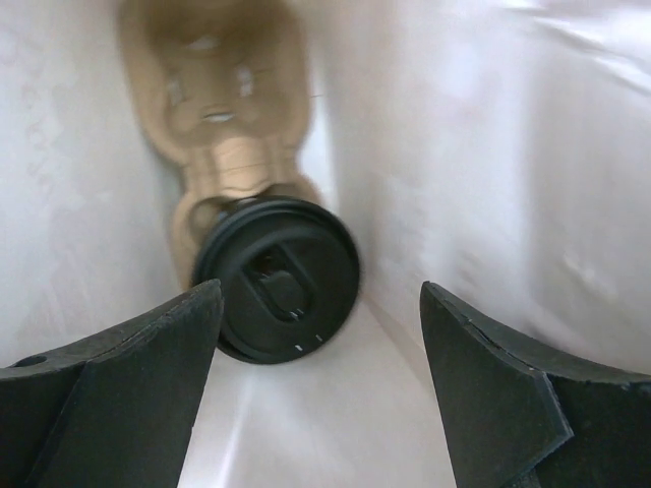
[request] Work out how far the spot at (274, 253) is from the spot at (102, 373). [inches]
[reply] 4.6 inches
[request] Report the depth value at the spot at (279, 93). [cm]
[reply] 27.1 centimeters
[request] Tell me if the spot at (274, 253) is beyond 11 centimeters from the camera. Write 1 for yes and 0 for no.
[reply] 1
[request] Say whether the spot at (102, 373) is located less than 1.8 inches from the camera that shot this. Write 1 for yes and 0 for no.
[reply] 0
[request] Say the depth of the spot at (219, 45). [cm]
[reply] 25.4 centimeters
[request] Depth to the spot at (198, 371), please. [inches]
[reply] 4.9 inches
